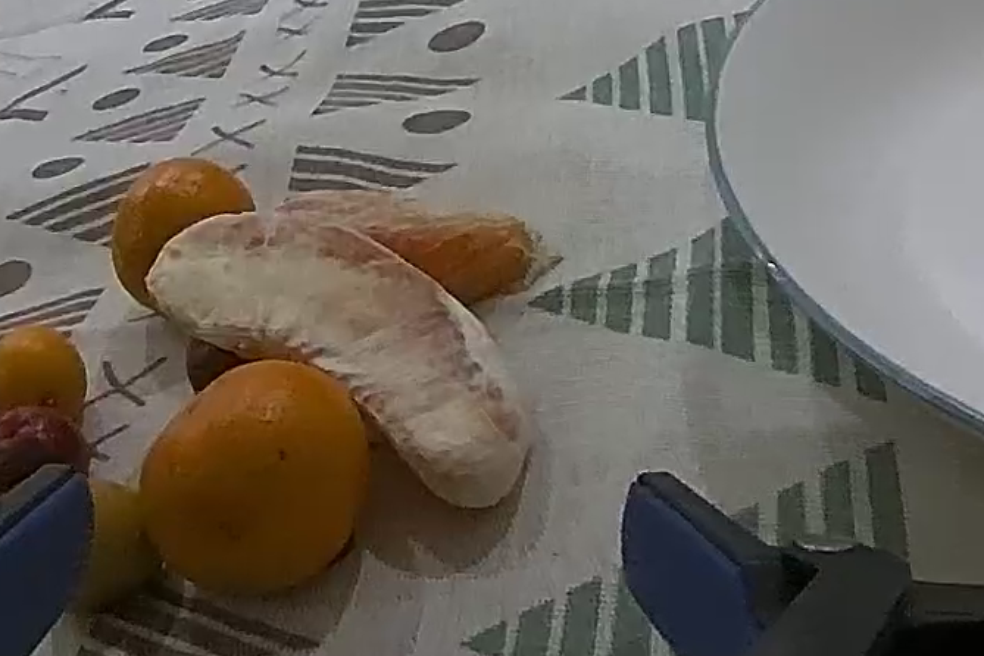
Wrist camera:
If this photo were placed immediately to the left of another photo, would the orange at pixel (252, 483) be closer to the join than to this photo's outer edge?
No
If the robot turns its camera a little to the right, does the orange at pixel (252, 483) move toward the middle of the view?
No
